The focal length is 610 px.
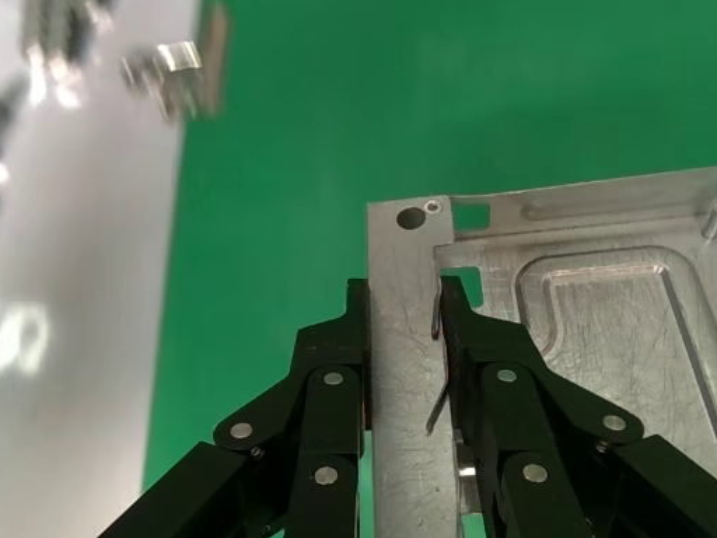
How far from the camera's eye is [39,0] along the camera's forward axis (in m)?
0.56

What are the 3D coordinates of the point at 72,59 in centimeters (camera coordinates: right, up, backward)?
(-24.5, 17.9, -52.6)

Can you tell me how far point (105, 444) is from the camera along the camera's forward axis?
0.36 metres

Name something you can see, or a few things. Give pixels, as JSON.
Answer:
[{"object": "embossed plate", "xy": [621, 348]}]

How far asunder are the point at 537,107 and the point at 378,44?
93 millimetres

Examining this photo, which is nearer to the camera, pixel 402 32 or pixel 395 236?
pixel 395 236

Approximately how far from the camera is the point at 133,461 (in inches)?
13.52

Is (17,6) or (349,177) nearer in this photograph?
(349,177)

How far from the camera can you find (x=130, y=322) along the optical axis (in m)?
0.39

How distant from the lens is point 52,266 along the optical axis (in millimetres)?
434

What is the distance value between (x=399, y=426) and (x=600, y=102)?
0.18 m

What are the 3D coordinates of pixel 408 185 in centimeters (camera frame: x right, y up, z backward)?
(2.2, 3.6, -26.9)

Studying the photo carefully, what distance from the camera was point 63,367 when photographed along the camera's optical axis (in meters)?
0.39

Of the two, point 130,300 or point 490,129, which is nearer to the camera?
point 490,129

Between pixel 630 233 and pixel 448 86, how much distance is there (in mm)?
123

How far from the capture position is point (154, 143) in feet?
1.47

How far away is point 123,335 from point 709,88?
339 millimetres

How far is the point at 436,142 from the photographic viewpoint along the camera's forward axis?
0.27 metres
